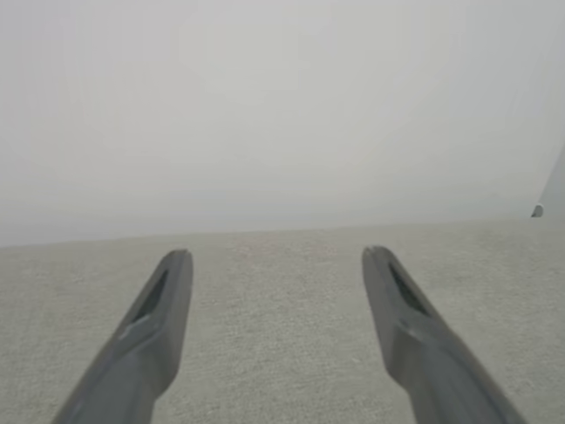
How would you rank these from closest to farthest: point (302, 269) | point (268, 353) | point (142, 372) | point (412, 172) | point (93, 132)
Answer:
point (142, 372) < point (268, 353) < point (302, 269) < point (93, 132) < point (412, 172)

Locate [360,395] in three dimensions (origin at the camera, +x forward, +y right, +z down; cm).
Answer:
(25.5, 4.5, 10.8)

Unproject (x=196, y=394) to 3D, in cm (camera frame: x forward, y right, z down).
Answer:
(24.7, -5.0, 10.5)

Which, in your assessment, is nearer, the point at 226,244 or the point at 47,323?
the point at 47,323

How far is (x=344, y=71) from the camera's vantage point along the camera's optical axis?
0.543 m

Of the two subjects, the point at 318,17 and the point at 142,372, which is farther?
the point at 318,17

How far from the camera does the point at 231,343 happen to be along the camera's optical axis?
281 millimetres

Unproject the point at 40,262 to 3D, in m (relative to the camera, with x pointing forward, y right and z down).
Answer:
(0.351, -0.202, 0.041)

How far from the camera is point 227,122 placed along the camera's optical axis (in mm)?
527

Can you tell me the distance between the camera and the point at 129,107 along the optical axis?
48.1 cm

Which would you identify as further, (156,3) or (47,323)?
(156,3)

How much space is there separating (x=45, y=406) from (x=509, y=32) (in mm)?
676

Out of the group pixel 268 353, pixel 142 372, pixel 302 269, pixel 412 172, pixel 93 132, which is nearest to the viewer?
pixel 142 372

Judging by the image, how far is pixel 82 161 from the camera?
49.2cm

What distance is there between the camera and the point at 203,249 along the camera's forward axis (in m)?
0.381

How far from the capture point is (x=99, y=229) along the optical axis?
0.537 metres

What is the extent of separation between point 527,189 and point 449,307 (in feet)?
1.807

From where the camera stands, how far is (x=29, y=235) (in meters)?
0.510

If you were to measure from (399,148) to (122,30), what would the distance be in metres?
0.405

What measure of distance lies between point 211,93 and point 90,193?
190mm

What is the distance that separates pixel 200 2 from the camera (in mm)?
449

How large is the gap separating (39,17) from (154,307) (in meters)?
0.445

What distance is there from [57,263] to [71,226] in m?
0.191
